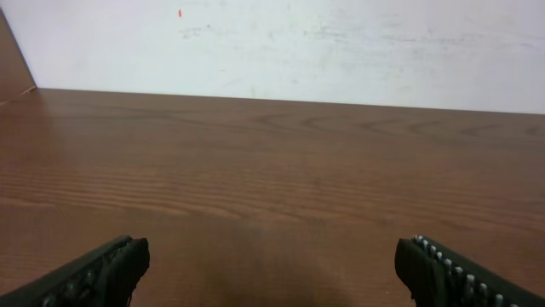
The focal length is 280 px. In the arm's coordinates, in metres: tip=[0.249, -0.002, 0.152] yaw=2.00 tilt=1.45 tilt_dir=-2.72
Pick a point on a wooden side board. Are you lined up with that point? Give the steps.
Wooden side board: pixel (273, 192)
Where the gripper would land, going straight down: below the image
Error right in the image ≈ 0.008 m
Error up in the image ≈ 0.216 m
Image right, in the arm's axes = (cos(yaw), sin(yaw)) = (cos(2.00), sin(2.00)) = (-0.416, 0.909)
Image up, in the arm's axes = (-sin(yaw), cos(yaw)) = (-0.909, -0.416)
Move = error right · image right + error up · image up = 0.008 · (-0.416, 0.909) + 0.216 · (-0.909, -0.416) = (-0.200, -0.083) m
New position = tip + move = (0.249, -0.002) + (-0.200, -0.083) = (0.049, -0.085) m
Length of the move = √((-0.200)² + (-0.083)²) = 0.217 m
Lined up (within 0.02 m)? 0.217 ≥ 0.02, so no
